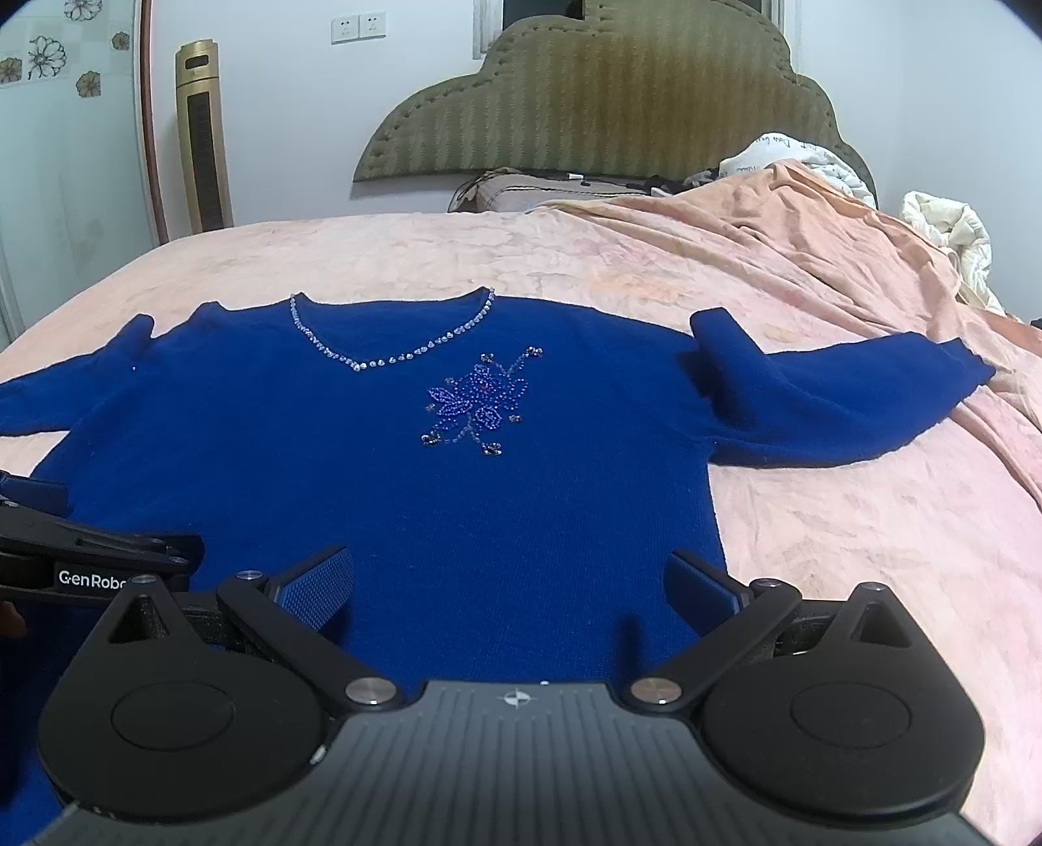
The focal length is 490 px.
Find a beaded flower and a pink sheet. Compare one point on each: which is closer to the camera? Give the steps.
Beaded flower: pixel (479, 407), depth ≈ 26.3 cm
Pink sheet: pixel (847, 554), depth ≈ 19.3 cm
Compare the depths: 19.3 < 26.3
Closer: pink sheet
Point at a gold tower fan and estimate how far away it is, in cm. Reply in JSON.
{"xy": [204, 137], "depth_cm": 92.2}
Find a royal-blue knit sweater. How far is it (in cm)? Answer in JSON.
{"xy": [365, 469], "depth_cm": 22.8}
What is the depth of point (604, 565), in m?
0.193
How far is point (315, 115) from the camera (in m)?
1.166
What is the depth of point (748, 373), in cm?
27.3
